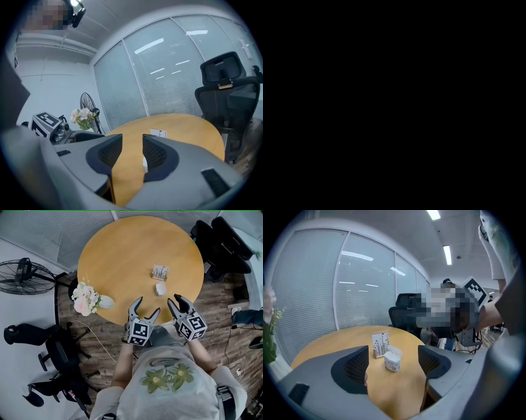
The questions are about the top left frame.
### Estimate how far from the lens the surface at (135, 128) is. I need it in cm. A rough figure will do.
67 cm

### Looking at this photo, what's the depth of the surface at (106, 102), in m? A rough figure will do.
1.45 m

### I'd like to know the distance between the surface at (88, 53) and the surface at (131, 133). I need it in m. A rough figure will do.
2.24 m

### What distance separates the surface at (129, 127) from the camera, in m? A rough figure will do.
0.73 m

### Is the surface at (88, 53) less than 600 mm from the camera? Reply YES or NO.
NO

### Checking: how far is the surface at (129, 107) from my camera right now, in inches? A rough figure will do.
46 in

